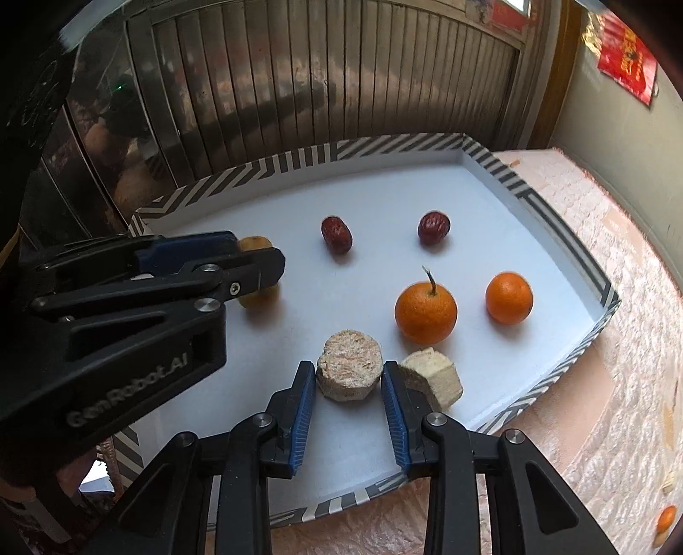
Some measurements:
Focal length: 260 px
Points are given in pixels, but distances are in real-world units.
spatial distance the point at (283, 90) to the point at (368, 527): 36 centimeters.
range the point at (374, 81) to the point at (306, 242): 26 centimeters.
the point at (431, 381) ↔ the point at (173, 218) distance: 22 centimeters.
